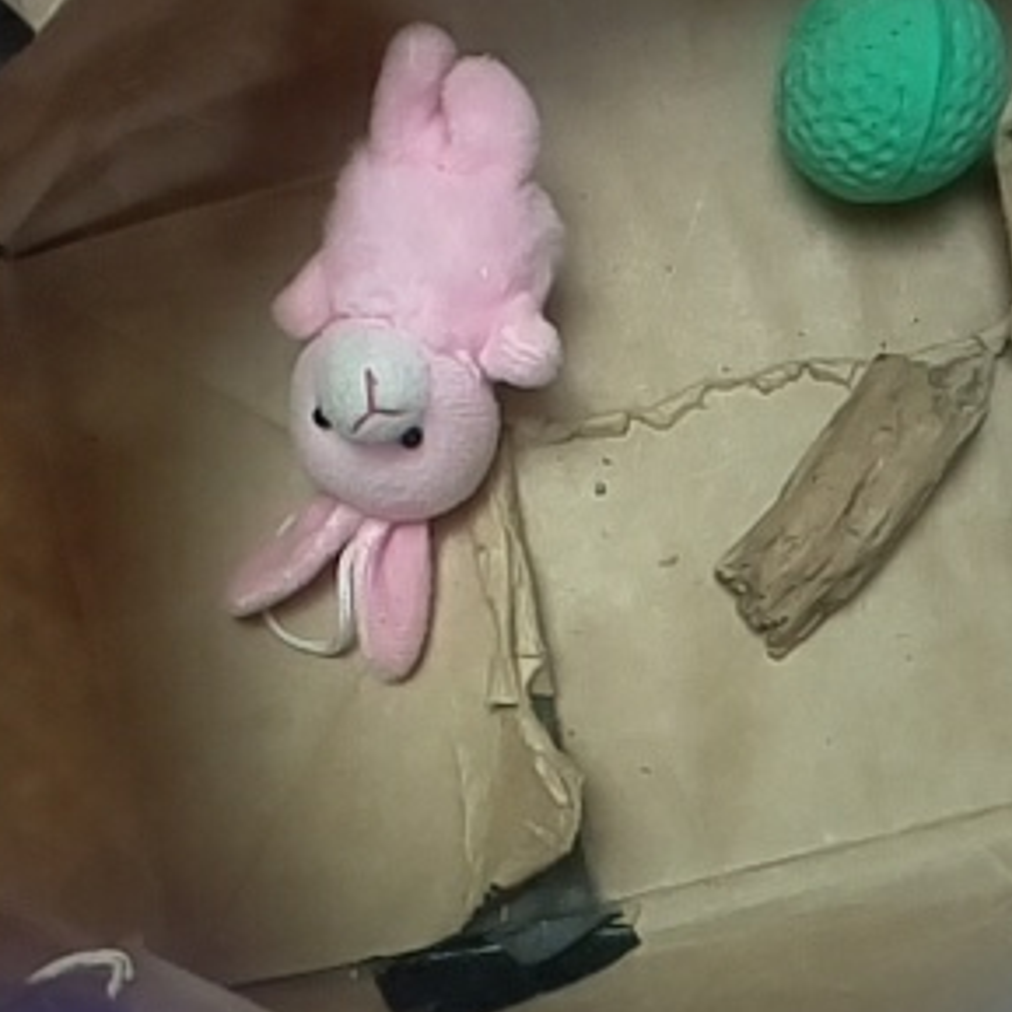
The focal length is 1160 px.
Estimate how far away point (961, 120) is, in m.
0.19
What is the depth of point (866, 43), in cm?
18.5
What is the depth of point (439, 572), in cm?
22.1
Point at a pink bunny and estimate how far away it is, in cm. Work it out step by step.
Pixel: (421, 295)
Opposite edges: (304, 585), (524, 97)
Size in pixels = √((524 − 304)² + (585 − 97)²) = 535 px
True size ≈ 9.3 cm
Depth = focal length × true size / size in pixels = 1160 × 9.3 / 535 = 20.2 cm
